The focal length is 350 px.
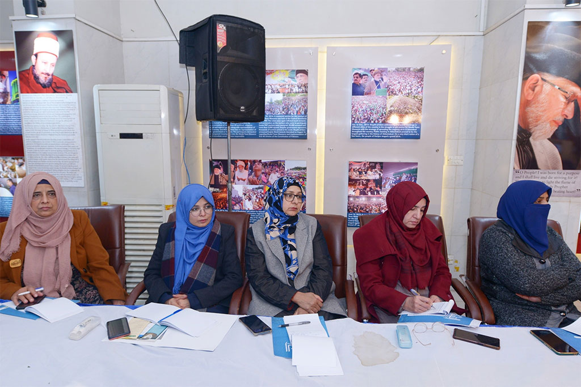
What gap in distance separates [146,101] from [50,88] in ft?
2.73

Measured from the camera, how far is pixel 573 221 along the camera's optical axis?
108 inches

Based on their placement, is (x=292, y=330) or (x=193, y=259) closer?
(x=292, y=330)

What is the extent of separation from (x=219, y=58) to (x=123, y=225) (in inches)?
50.0

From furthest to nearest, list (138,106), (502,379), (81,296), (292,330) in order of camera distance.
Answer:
(138,106)
(81,296)
(292,330)
(502,379)

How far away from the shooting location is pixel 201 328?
1.36m

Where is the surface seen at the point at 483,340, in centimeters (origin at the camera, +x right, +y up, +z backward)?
(69, -52, -127)

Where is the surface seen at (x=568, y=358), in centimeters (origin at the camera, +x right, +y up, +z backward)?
(93, -55, -118)

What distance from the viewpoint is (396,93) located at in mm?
3131

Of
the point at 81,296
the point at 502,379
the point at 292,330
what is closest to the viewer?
the point at 502,379

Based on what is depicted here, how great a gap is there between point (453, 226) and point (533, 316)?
1527 millimetres

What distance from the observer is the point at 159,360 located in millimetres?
1193

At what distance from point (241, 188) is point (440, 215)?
1896 millimetres

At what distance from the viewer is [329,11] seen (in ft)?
10.3

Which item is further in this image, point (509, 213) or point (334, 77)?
point (334, 77)

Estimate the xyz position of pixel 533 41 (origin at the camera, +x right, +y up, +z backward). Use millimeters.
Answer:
(1748, 1100, -2555)

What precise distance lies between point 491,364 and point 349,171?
2.24 m

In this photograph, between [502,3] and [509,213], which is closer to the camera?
[509,213]

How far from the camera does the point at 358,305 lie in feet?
6.50

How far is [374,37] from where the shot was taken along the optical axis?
315 cm

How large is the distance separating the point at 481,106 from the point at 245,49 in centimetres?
210

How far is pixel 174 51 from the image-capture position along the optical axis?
3.30 metres

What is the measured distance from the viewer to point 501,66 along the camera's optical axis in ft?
9.25
